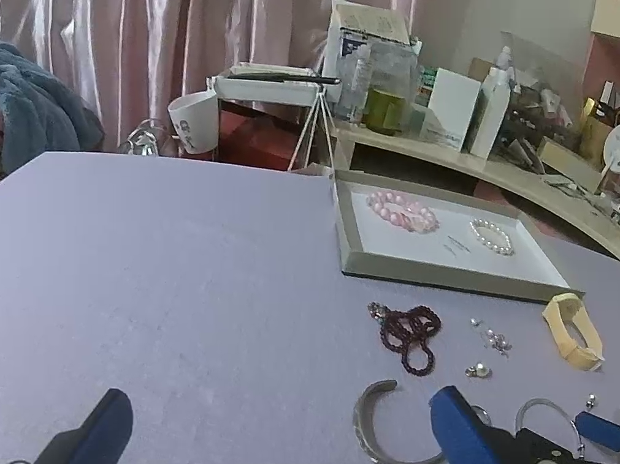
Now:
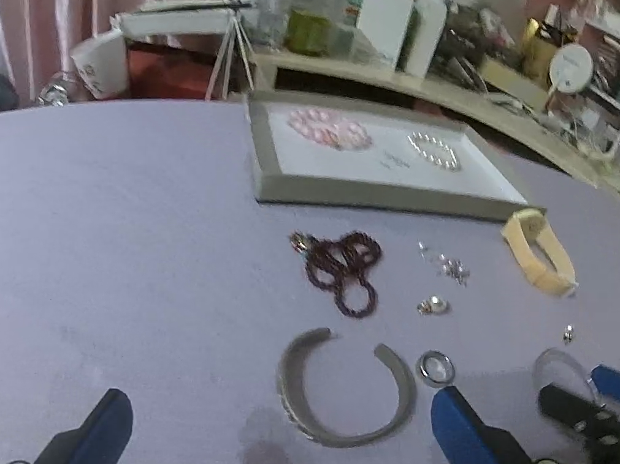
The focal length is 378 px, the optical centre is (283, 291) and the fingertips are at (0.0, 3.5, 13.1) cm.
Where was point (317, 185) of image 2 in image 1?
[392, 264]
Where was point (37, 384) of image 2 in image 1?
[152, 399]
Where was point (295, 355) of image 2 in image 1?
[368, 398]
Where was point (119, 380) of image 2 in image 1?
[227, 402]
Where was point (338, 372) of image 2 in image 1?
[400, 415]
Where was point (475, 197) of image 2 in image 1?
[523, 281]
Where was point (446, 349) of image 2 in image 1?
[485, 405]
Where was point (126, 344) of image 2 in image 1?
[235, 376]
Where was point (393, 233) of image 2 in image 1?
[451, 309]
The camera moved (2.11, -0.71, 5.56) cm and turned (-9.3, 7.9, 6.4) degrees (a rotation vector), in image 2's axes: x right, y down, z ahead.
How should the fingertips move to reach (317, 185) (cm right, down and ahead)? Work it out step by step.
In image 1: (392, 264)
Lens distortion: too large to triangulate
Depth ~ 26.7 cm
Right of the camera ~ 2.5 cm
Down from the camera ~ -7.7 cm
From the fingertips = (right, down, depth) - fingertips = (2.5, -7.7, 26.7) - (0.0, 3.5, 13.1) = (2.5, -11.2, 13.6) cm
Between the fingers? no
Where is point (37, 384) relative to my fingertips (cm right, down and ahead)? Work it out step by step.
In image 1: (152, 399)
Lens distortion: too large to triangulate
Depth ~ 15.8 cm
Right of the camera ~ -12.5 cm
Down from the camera ~ 4.7 cm
From the fingertips = (right, down, depth) - fingertips = (-12.5, 4.7, 15.8) - (0.0, 3.5, 13.1) = (-12.5, 1.2, 2.7) cm
Between the fingers? no
